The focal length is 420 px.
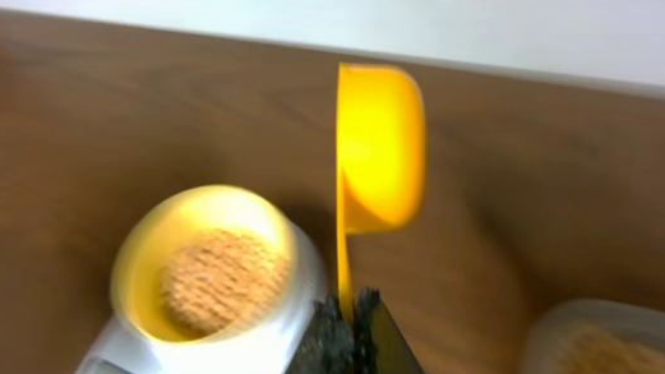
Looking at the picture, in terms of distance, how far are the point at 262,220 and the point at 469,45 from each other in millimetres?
319

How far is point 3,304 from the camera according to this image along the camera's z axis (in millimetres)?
391

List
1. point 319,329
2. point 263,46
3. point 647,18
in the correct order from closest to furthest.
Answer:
point 319,329, point 647,18, point 263,46

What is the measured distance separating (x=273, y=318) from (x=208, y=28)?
0.458 metres

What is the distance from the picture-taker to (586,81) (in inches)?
17.48

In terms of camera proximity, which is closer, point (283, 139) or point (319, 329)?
point (319, 329)

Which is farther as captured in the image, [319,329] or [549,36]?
[549,36]

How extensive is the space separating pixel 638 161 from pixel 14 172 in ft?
2.215

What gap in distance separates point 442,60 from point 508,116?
0.372 feet

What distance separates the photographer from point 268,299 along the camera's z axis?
0.982 ft

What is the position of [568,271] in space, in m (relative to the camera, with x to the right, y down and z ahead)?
(0.191, 0.068, 0.329)

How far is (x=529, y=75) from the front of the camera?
18.11 inches

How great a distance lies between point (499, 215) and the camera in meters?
0.366

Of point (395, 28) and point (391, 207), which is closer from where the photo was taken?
point (391, 207)

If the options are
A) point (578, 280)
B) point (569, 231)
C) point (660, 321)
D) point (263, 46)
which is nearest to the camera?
point (660, 321)

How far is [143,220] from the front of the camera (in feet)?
1.372

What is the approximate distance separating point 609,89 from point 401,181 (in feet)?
1.413

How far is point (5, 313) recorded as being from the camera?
38.5cm

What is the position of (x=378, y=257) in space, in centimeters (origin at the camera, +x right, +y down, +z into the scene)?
(4.0, 6.1, 36.0)

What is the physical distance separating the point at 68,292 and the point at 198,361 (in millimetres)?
176

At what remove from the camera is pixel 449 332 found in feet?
1.033

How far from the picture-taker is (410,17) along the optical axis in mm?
465

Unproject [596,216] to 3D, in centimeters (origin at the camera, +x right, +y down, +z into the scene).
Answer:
(22.9, 2.5, 35.3)
